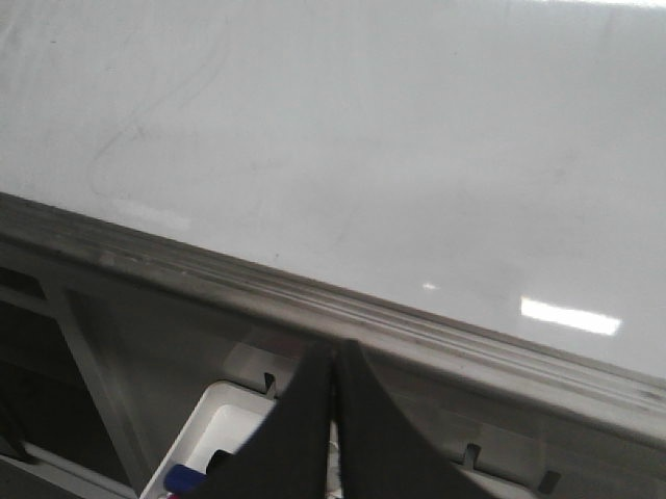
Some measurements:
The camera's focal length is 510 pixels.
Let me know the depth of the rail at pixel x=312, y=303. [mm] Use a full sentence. The distance between the lens and the rail at pixel x=312, y=303 is 205 millimetres.
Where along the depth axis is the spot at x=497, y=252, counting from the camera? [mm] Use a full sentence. The camera sees the spot at x=497, y=252 at a depth of 193 millimetres.
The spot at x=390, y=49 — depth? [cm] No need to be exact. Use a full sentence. The estimated depth of the spot at x=390, y=49 from the camera is 20 centimetres.
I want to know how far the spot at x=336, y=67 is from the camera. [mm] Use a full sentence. The estimated depth of the spot at x=336, y=67 from the camera is 208 millimetres.
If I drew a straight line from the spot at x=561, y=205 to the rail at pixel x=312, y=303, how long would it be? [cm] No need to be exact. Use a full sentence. In the real scene, the spot at x=561, y=205 and the rail at pixel x=312, y=303 are separated by 10 centimetres, point to point.
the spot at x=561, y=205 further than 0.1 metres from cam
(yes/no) yes
